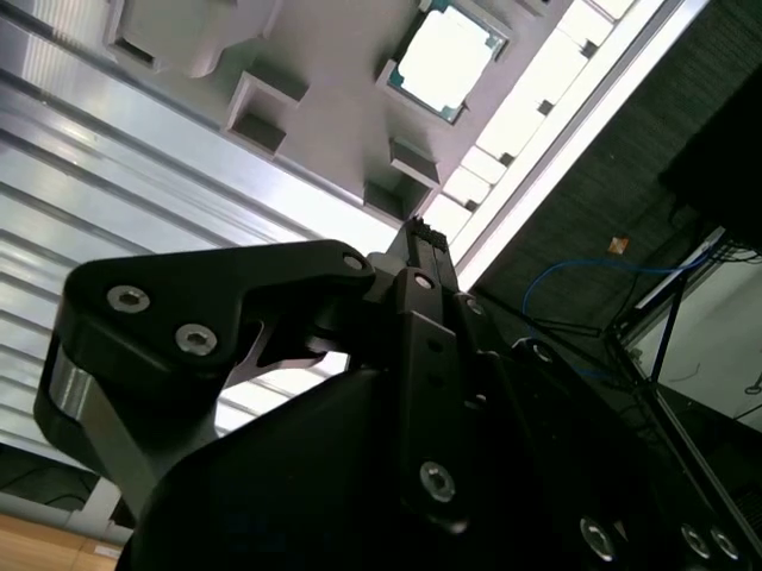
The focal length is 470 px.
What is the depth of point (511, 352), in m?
0.12
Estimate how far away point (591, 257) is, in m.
1.25
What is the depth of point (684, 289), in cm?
109.5
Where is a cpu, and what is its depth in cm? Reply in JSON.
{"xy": [445, 56], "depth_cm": 26.7}
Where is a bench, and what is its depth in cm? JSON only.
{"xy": [119, 167], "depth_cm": 32.3}
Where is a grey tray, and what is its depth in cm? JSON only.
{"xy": [323, 58], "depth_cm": 27.9}
